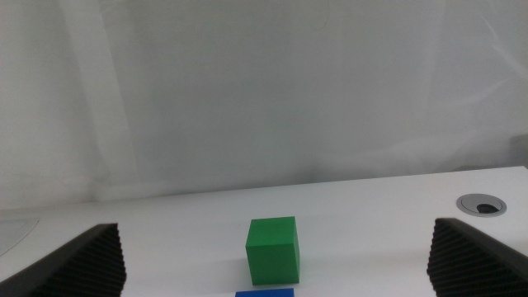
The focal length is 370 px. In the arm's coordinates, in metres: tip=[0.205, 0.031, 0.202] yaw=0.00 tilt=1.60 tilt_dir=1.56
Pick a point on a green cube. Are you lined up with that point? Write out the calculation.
Green cube: at (273, 249)
Where the gripper would land if lowered straight down: below the picture
Error right in the picture ~ -0.014 m
Error up in the picture ~ 0.220 m
Picture right, in the arm's axes = (cos(yaw), sin(yaw)) = (cos(0.00), sin(0.00)) = (1.000, 0.000)
Picture up, in the arm's axes = (-sin(yaw), cos(yaw)) = (0.000, 1.000)
Move = error right * picture right + error up * picture up = -0.014 * (1.000, 0.000) + 0.220 * (0.000, 1.000) = (-0.014, 0.220) m
Target = tip + move = (0.205, 0.031) + (-0.014, 0.220) = (0.191, 0.251) m
Distance to move = sqrt((-0.014)**2 + 0.220**2) = 0.220 m
Lined up (within 0.02 m)? 0.220 >= 0.02, so no
